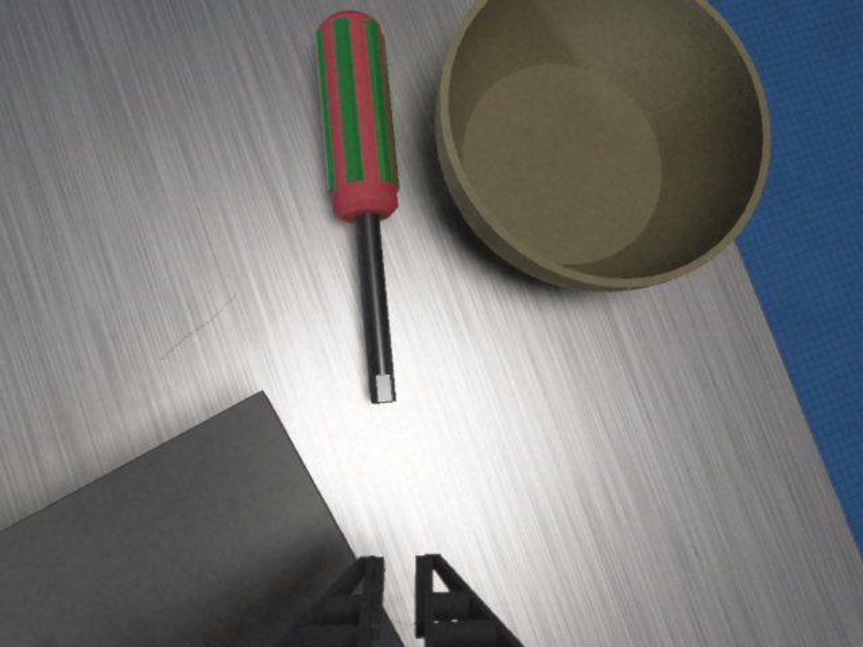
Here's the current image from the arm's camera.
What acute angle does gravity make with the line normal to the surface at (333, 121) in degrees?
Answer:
52
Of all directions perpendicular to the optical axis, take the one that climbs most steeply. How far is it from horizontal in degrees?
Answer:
13
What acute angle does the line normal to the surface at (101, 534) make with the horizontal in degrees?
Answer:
90
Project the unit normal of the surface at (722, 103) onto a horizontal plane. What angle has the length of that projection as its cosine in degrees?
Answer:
12
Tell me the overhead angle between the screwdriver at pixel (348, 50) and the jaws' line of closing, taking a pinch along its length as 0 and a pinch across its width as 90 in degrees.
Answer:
86
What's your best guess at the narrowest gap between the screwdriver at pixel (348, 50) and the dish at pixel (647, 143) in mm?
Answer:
17
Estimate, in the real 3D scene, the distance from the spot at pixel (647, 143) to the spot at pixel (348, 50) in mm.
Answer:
132
